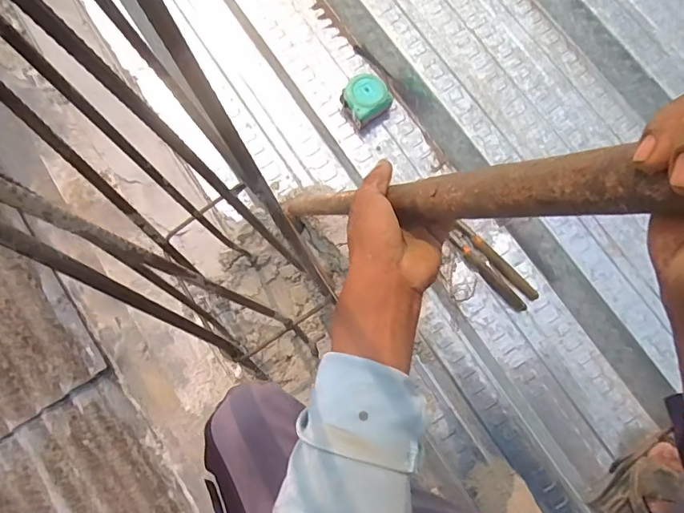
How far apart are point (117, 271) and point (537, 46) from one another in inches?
35.66

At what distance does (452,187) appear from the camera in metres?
0.33

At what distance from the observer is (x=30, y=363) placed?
1172 millimetres

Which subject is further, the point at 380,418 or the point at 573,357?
the point at 573,357

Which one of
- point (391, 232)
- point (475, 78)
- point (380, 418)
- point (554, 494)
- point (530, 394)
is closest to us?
point (380, 418)

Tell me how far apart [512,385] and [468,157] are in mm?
378

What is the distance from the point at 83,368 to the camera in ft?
3.83

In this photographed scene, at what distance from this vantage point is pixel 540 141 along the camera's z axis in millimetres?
808

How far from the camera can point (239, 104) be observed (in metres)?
0.81

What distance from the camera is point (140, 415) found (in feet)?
3.79

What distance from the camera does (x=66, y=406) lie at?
116.1 centimetres

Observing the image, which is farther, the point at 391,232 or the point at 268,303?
the point at 268,303

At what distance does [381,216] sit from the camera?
1.254ft

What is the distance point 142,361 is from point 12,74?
70.6 cm

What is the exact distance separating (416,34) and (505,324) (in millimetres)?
522

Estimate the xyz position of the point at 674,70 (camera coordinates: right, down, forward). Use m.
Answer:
(0.569, -0.319, 0.829)

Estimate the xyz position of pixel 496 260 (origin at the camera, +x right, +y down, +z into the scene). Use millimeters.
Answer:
(252, 7, 793)

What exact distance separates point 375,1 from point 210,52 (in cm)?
30.7

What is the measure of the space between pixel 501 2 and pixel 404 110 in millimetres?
295

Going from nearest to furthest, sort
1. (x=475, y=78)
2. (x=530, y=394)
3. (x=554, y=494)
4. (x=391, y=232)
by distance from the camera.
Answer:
(x=391, y=232)
(x=554, y=494)
(x=530, y=394)
(x=475, y=78)

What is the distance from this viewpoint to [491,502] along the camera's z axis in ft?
2.23

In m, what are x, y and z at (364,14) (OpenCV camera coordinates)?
(0.041, -0.437, 0.876)

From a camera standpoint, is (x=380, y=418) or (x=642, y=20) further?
(x=642, y=20)
